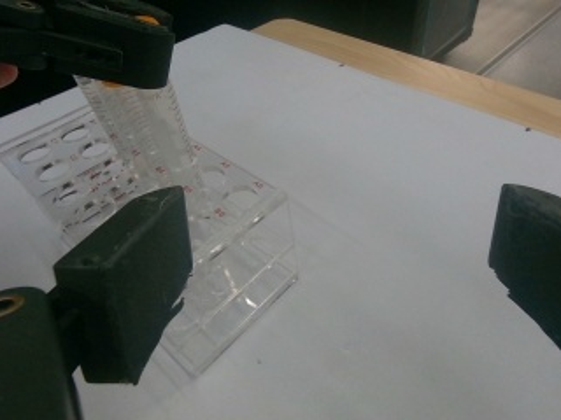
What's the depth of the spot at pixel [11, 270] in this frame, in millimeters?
256 millimetres
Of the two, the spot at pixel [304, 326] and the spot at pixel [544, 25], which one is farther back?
the spot at pixel [544, 25]
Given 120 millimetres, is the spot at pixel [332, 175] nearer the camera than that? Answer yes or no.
no
